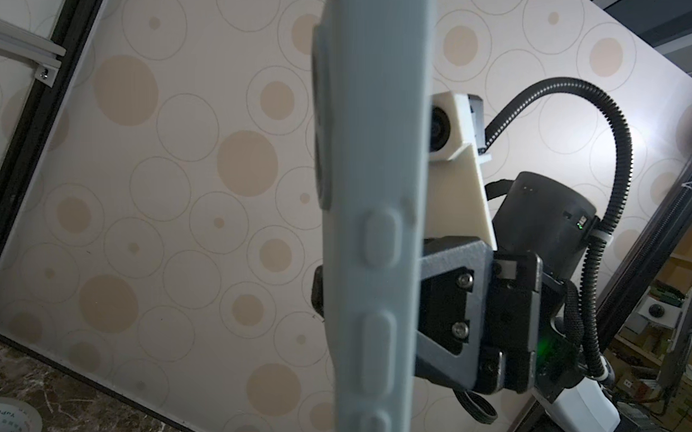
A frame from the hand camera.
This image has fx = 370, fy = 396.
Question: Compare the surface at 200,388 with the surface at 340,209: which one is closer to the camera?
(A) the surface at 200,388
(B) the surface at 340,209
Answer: (B)

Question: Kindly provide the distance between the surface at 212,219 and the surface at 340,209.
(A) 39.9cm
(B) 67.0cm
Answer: (B)

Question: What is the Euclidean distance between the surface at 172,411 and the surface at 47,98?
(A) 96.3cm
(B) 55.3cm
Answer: (B)

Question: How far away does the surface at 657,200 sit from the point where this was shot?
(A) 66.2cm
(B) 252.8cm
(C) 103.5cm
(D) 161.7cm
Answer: (A)

